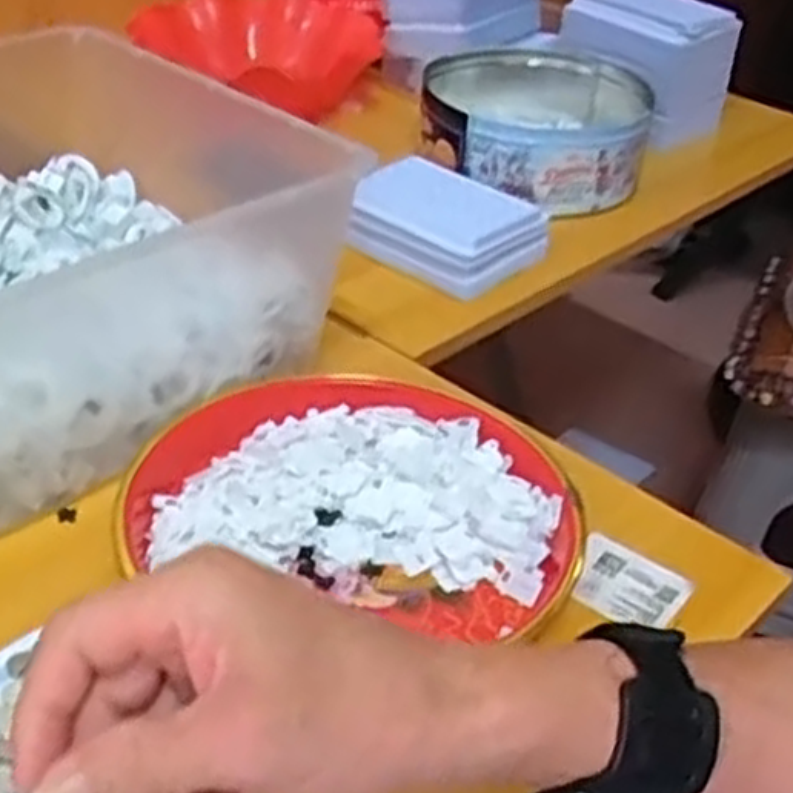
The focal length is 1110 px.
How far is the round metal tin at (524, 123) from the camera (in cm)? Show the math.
Opposite edges: (423, 123), (651, 123)
Real size ≈ 19.0 cm
Size in the image = 651 - 423 = 228 px
Depth = focal length * real size / size in the image = 1110 * 19.0 / 228 = 92.5 cm
